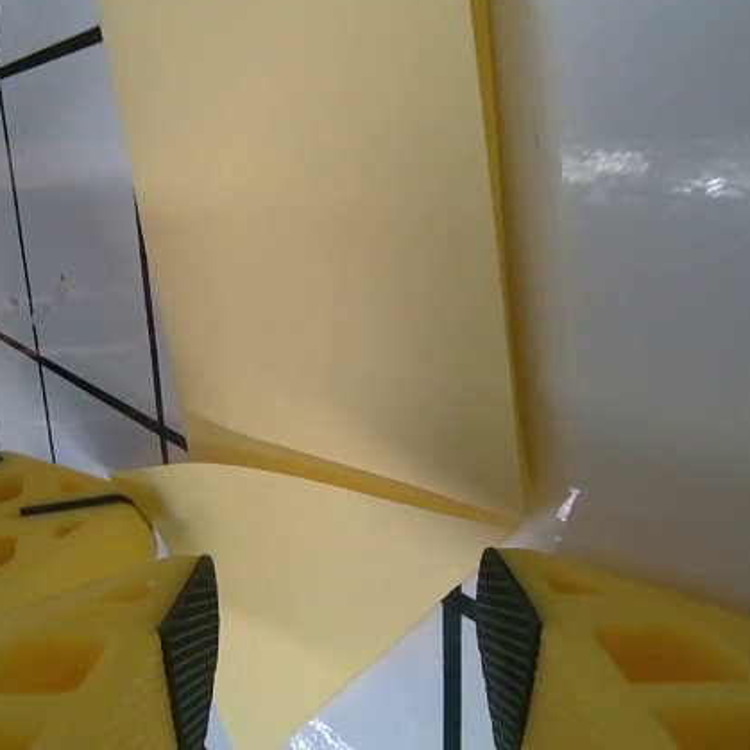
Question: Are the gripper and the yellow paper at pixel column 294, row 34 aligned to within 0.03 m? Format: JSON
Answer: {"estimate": false}

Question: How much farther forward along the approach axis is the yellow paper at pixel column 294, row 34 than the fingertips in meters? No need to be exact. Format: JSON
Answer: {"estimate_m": 0.05}

